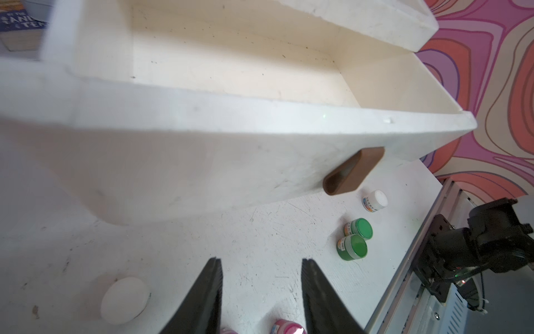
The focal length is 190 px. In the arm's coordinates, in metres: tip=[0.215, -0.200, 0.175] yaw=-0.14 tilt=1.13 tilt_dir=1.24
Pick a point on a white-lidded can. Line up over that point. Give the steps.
White-lidded can: at (124, 301)
Spot straight below the gripper: (216, 290)
Error right in the picture ≈ -0.088 m
Error up in the picture ≈ -0.010 m
Picture right, in the arm's axes = (cos(yaw), sin(yaw)) = (cos(-0.14), sin(-0.14)) = (0.990, -0.140)
Picture up, in the arm's axes = (-sin(yaw), cos(yaw)) = (0.140, 0.990)
Move = error right · picture right + error up · picture up = -0.088 · (0.990, -0.140) + (-0.010) · (0.140, 0.990) = (-0.089, 0.002) m
Target = tip + move = (0.215, -0.200) + (-0.089, 0.002) = (0.126, -0.198) m
Distance to move = √((-0.089)² + 0.002²) = 0.089 m
Lined up to begin with (within 0.02 m)? 0.089 ≥ 0.02, so no
